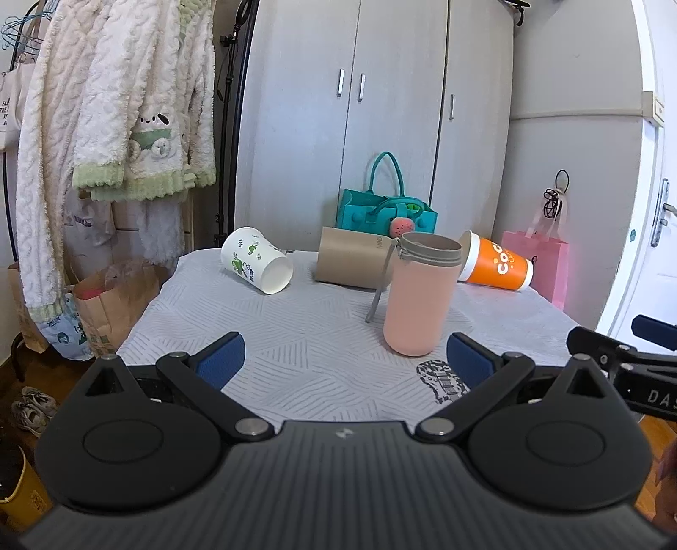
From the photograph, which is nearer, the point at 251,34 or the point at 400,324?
the point at 400,324

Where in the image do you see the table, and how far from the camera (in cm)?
[305,339], 30.2 cm

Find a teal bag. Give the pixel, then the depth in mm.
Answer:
[385,212], 882 mm

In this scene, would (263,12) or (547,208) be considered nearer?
(263,12)

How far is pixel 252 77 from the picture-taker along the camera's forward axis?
0.837 meters

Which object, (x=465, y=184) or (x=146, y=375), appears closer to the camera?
(x=146, y=375)

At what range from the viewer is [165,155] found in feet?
1.977

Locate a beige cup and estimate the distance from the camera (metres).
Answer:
(353, 263), 0.404 metres

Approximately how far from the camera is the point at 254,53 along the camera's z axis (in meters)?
0.805

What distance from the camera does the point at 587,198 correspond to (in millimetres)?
751

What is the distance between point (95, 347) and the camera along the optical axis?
2.433ft

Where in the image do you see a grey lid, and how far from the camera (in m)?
[431,257], 0.254 m

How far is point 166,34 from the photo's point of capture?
48.9 centimetres

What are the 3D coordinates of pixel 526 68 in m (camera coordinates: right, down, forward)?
(0.762, -0.793, 0.960)

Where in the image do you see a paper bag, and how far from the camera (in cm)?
(114,305), 75.1 cm

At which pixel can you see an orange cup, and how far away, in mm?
(496, 268), 471 mm

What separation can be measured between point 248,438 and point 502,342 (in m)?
0.348

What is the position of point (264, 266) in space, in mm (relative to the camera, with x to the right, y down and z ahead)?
(-91, 7, 361)

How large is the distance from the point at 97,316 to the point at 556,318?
110.5 cm

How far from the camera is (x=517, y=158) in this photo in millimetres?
1110

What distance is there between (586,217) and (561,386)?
3.282 ft

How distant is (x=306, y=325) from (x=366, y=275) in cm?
12.0

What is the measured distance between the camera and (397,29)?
0.869 m
